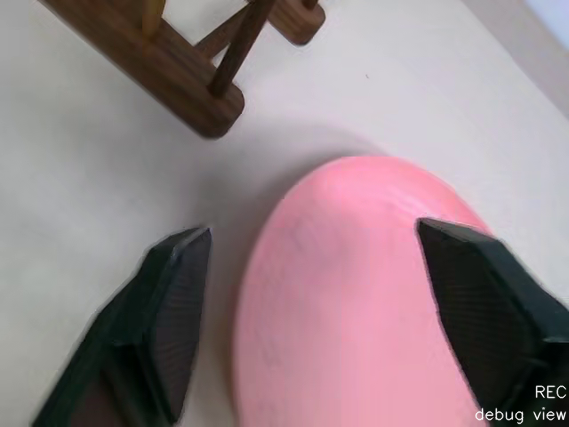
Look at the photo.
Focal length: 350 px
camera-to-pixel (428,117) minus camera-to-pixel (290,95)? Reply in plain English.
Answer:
5.6 cm, approximately.
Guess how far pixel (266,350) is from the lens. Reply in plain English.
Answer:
The depth is 13.3 cm.
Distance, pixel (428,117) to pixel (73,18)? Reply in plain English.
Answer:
Best guess: 22.3 cm.
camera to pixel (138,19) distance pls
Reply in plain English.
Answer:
It's roughly 16.0 cm from the lens.
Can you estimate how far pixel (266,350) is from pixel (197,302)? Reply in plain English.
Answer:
Estimated: 6.0 cm.
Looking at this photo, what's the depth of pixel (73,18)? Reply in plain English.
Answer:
Roughly 15.1 cm from the viewpoint.
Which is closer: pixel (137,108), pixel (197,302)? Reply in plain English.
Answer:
Pixel (197,302) is nearer the lens.
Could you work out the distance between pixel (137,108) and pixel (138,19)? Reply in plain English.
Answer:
Just about 4.3 cm.
